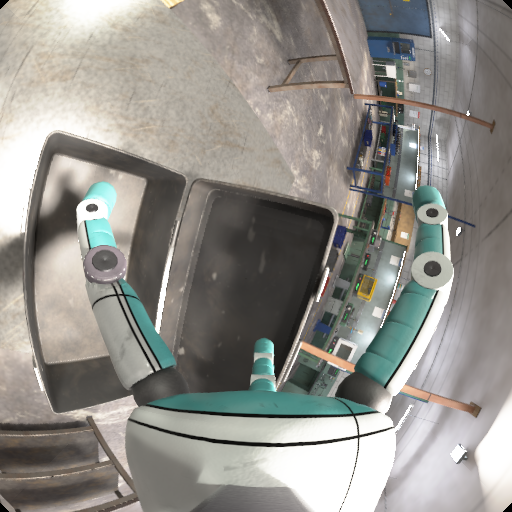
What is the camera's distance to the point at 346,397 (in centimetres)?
4.1

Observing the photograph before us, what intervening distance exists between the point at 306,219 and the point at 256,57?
1896 mm

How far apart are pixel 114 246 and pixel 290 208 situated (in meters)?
0.259

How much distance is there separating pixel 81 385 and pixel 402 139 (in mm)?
6848

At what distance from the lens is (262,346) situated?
15.4 cm

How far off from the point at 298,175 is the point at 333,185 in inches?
59.75

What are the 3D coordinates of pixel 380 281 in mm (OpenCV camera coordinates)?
(2458, 503, 3726)

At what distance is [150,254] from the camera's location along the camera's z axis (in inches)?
12.69

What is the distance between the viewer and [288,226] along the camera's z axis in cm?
29.9

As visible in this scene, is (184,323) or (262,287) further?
(184,323)

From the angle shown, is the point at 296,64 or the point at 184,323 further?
the point at 296,64

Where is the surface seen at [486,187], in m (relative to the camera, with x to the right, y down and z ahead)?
(4.782, -1.421, 2.406)

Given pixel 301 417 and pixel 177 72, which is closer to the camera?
pixel 301 417

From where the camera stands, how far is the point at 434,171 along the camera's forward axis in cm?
591.9

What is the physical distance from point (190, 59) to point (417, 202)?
49.3 cm

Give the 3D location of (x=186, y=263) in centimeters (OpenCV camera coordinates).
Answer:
(-11.3, 1.2, 33.7)

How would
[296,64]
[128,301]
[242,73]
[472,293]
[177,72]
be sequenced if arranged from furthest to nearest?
[472,293], [296,64], [242,73], [177,72], [128,301]

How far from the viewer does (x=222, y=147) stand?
1.525 ft

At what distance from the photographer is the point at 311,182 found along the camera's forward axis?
9.083 feet

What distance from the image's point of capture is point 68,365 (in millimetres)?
267

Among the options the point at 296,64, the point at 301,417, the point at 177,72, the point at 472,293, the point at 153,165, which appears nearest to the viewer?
the point at 301,417

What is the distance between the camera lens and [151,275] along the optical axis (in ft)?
1.045

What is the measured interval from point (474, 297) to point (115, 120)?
189.68 inches
